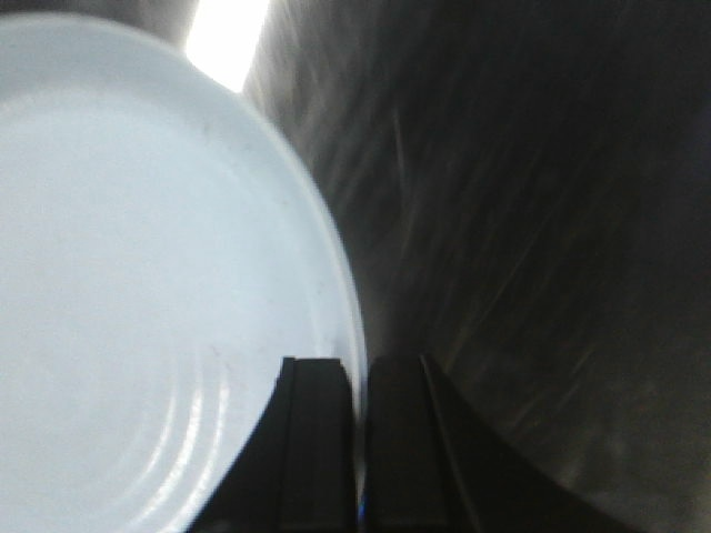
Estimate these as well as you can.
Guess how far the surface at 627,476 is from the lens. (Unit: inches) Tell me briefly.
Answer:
The camera is separated from the surface at 627,476 by 5.8 inches.
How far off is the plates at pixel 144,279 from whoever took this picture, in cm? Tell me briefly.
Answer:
Relative to the camera, the plates at pixel 144,279 sits at a depth of 16.0 centimeters.
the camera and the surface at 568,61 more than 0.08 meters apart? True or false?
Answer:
true
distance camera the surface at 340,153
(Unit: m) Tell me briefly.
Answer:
The surface at 340,153 appears at a camera distance of 0.174 meters.
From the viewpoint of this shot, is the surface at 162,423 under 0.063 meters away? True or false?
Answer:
false
